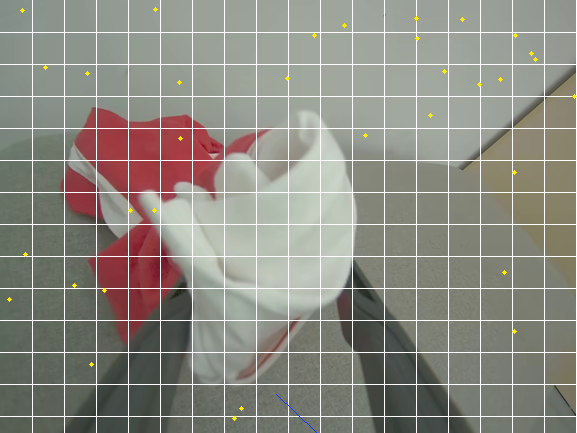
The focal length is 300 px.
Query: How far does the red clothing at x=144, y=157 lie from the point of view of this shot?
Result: About 0.228 m.
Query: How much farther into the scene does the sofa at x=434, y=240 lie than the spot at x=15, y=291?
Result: About 0.229 m.
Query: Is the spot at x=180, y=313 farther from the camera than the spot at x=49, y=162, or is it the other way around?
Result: The spot at x=49, y=162.
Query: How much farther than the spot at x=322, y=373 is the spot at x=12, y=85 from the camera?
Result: About 0.111 m.
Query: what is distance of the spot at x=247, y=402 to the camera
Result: About 0.199 m.
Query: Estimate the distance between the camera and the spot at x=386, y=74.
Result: About 0.587 m.
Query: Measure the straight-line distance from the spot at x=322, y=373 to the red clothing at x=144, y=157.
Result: About 0.228 m.
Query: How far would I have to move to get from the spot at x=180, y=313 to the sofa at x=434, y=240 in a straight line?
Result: About 0.420 m.
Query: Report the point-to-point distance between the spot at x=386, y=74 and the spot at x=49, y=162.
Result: About 0.568 m.
